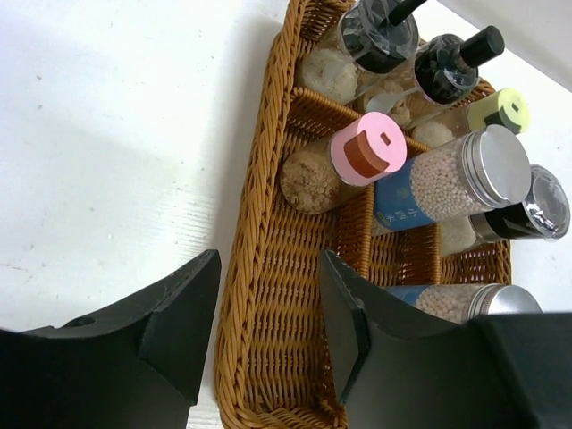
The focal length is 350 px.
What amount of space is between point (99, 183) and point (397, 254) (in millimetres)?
295

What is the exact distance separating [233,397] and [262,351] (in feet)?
0.217

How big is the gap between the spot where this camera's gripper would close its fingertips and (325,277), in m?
0.030

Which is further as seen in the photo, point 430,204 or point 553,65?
point 553,65

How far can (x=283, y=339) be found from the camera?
0.991ft

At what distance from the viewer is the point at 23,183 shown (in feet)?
0.815

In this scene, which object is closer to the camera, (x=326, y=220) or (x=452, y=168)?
(x=452, y=168)

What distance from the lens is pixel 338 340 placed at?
0.105 m

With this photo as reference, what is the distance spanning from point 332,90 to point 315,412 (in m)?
0.283

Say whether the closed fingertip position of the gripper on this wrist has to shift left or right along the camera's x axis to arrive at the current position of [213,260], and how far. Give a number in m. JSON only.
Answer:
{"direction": "left", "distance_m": 0.022}

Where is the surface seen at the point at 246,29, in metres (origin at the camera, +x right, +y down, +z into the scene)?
(-0.034, -0.196, 0.358)

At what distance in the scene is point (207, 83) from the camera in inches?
12.87

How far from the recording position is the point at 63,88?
0.893 feet

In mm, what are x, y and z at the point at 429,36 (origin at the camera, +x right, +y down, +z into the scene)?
(215, -262, 494)

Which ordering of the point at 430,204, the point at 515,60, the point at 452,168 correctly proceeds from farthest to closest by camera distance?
the point at 515,60 > the point at 430,204 > the point at 452,168

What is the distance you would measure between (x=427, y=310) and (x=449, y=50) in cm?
21.8

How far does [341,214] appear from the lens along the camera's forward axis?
1.114 ft

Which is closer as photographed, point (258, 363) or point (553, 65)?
point (258, 363)

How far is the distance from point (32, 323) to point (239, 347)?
0.468 feet

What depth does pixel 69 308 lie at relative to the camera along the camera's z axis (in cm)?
24.5

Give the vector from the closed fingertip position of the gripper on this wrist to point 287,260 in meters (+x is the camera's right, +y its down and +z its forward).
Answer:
(0.012, 0.021, 0.169)

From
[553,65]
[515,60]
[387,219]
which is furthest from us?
[553,65]

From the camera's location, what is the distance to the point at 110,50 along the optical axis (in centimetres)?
29.4

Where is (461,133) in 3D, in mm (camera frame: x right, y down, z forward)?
(189, -89, 358)

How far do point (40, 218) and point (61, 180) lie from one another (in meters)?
0.031

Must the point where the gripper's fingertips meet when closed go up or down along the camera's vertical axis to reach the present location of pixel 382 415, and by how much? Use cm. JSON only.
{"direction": "down", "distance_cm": 2.2}

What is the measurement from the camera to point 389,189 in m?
0.300
